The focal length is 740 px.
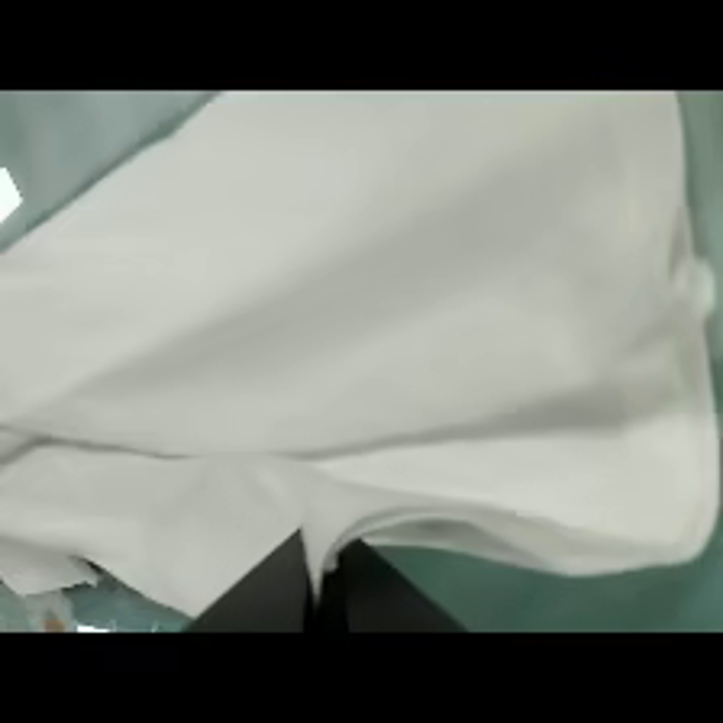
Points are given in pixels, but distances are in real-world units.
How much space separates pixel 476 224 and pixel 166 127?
0.188m

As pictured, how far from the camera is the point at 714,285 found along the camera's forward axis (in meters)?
0.212

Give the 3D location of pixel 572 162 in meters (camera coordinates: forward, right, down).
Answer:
(0.234, 0.082, -0.075)

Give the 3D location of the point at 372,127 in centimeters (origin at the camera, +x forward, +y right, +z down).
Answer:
(27.9, 2.2, -10.3)

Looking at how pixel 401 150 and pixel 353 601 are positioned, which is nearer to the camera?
pixel 353 601

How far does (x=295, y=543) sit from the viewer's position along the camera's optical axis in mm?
180

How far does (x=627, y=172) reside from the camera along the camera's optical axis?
22.3 centimetres

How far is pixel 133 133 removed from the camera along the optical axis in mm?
392

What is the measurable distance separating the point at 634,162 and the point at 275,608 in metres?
0.170

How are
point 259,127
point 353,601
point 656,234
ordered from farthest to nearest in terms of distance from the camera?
point 259,127, point 656,234, point 353,601

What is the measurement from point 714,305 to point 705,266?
0.038 ft

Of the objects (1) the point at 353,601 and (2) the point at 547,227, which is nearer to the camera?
(1) the point at 353,601

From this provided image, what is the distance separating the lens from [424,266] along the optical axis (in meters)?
0.279

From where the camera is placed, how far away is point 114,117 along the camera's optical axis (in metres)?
0.403

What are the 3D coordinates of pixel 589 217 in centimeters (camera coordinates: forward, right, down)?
(23.7, 8.8, -5.9)

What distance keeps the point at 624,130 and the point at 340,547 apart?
0.491 ft

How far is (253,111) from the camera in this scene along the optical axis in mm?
322

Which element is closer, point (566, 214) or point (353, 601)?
point (353, 601)

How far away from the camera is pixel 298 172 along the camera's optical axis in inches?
12.23

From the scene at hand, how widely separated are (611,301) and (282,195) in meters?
0.148

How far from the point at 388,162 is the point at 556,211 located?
6.7 cm

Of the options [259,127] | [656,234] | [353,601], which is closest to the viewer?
[353,601]

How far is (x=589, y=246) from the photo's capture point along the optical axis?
0.784ft
